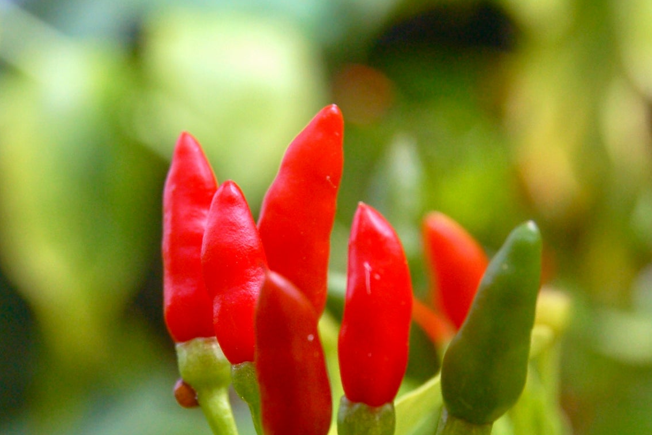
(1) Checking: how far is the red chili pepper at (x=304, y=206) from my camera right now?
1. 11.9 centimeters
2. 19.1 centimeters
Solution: 2. 19.1 centimeters
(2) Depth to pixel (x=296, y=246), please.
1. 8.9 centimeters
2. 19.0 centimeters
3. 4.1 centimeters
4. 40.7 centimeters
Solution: 2. 19.0 centimeters
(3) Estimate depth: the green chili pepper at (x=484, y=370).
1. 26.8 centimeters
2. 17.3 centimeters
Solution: 2. 17.3 centimeters
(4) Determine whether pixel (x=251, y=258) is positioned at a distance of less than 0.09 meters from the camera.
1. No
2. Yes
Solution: 1. No
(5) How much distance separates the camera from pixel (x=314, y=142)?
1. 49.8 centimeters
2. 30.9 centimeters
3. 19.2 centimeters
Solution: 3. 19.2 centimeters
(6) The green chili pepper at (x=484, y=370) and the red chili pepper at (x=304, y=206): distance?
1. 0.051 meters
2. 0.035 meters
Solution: 2. 0.035 meters
